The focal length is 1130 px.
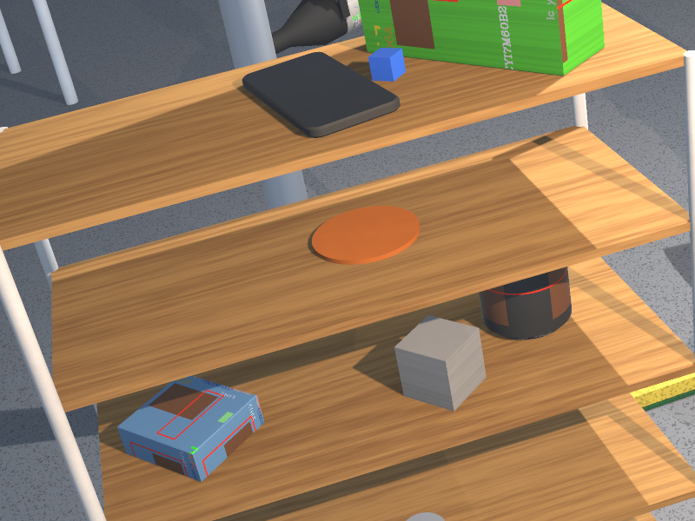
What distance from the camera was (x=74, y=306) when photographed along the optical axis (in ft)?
2.949

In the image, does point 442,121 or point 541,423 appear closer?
point 442,121

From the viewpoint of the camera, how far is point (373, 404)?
0.933m

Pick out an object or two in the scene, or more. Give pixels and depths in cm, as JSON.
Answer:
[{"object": "cube", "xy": [387, 64], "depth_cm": 82.7}, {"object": "bottle", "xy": [316, 24], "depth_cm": 169.0}, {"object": "coaster", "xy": [366, 234], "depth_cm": 90.3}, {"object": "phone", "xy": [320, 94], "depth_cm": 81.4}]

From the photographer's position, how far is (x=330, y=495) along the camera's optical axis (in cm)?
104.3

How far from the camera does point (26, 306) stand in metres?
1.765

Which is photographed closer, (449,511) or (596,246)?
(596,246)

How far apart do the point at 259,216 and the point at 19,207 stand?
263 millimetres

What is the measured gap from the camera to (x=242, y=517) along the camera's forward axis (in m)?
1.038

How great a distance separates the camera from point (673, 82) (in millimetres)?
2051

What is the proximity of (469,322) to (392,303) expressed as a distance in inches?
8.39

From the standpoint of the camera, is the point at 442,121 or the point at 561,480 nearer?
the point at 442,121

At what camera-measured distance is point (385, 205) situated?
3.121ft

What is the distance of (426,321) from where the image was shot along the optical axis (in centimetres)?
93.4

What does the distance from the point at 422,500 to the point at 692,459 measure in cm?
34.9

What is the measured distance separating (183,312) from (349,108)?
0.208 metres

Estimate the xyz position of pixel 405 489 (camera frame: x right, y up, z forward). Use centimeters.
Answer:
(5.3, -21.0, 103.2)

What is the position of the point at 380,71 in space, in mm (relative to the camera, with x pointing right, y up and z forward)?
(24, 140, 833)
